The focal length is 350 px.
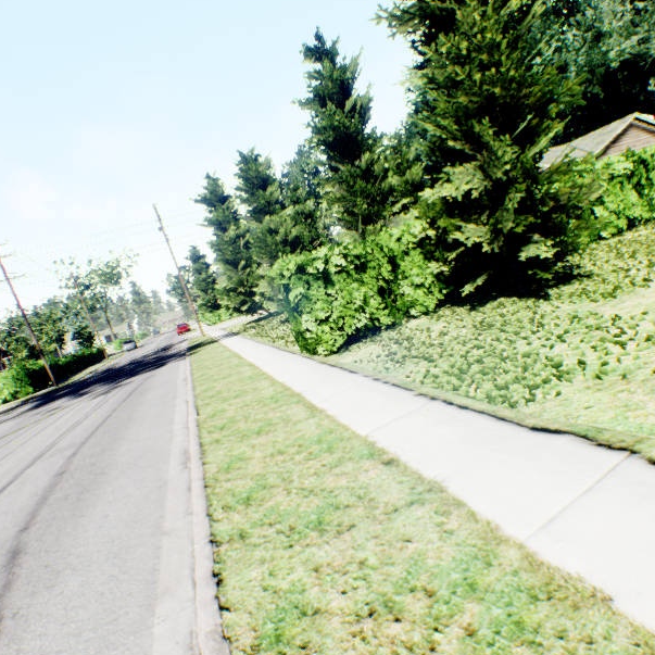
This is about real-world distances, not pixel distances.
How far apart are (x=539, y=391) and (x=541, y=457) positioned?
1518mm

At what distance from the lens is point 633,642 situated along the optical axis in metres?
1.60

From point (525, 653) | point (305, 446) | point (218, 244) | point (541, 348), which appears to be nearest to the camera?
point (525, 653)

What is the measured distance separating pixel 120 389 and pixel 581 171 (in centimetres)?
1798

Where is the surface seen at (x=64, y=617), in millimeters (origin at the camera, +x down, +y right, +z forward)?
(2556, -2315, 3012)

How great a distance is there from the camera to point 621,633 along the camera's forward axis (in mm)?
1649

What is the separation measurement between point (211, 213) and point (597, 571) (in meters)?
30.4

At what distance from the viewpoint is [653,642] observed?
158 centimetres

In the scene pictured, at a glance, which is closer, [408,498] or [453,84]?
[408,498]

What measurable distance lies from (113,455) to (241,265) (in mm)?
22318

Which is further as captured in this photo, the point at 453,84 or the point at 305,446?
the point at 453,84

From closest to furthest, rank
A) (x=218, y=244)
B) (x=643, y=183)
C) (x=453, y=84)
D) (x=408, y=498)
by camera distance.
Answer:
(x=408, y=498)
(x=453, y=84)
(x=643, y=183)
(x=218, y=244)

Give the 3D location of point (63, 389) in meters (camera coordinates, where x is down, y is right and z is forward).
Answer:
(4.44, -18.86, 24.63)

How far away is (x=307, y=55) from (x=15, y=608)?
19918 mm

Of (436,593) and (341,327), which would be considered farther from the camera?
(341,327)

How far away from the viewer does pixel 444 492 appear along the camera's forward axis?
292cm

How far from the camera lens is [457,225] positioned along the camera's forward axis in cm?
816

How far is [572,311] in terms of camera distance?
665 centimetres

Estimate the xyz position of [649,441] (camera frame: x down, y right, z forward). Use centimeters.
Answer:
(91, 256, 278)

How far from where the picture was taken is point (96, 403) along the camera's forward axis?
1396 centimetres

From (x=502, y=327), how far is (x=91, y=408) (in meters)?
14.1

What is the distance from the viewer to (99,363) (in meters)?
43.9

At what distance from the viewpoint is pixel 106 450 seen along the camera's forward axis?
739 cm
